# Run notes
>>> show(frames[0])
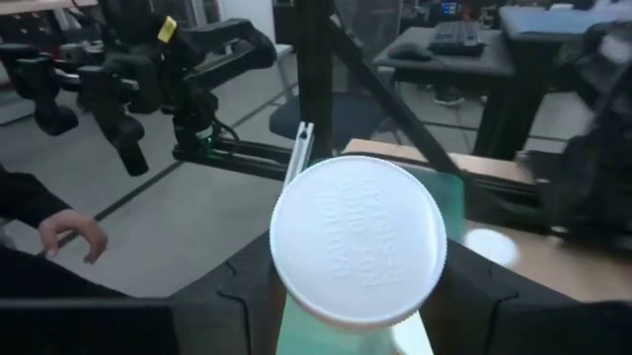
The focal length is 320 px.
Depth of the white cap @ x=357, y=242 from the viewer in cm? 7.6 cm
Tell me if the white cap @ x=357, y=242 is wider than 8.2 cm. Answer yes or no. no
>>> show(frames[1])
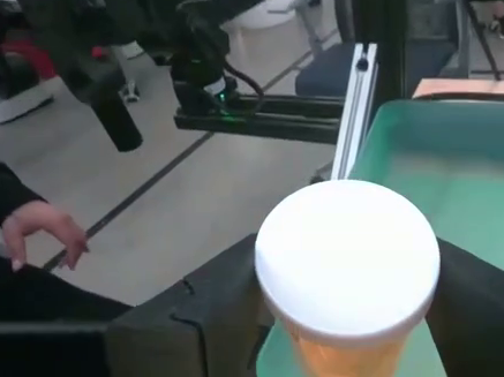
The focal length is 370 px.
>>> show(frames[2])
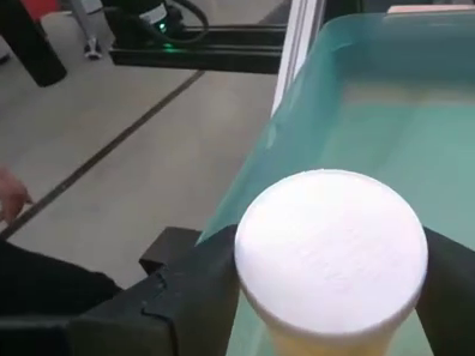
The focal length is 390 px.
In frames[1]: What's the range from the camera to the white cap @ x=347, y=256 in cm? 8.6 cm
